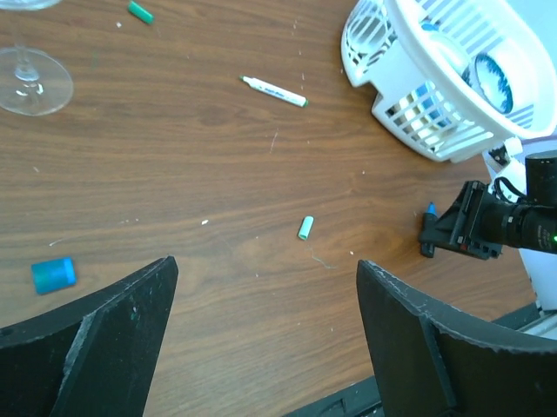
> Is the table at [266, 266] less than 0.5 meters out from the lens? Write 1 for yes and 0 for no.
1
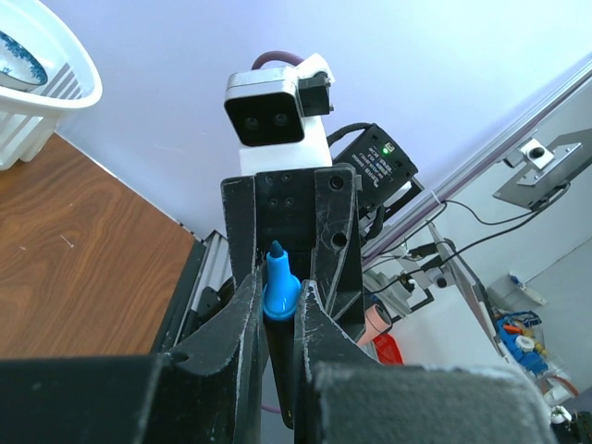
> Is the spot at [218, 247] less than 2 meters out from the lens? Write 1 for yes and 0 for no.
1
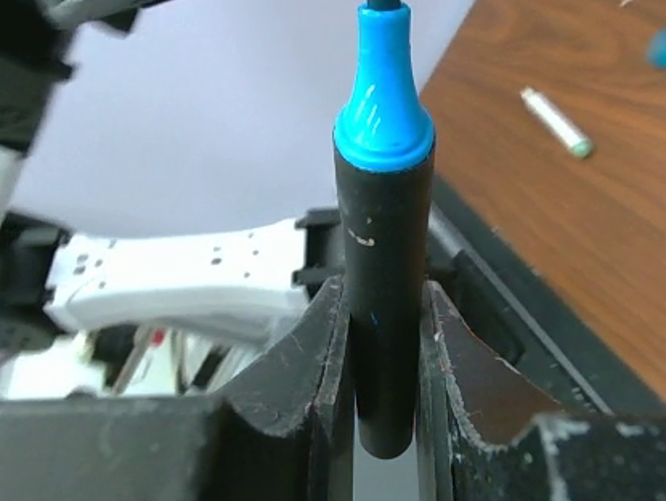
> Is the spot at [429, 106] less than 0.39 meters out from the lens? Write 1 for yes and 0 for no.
0
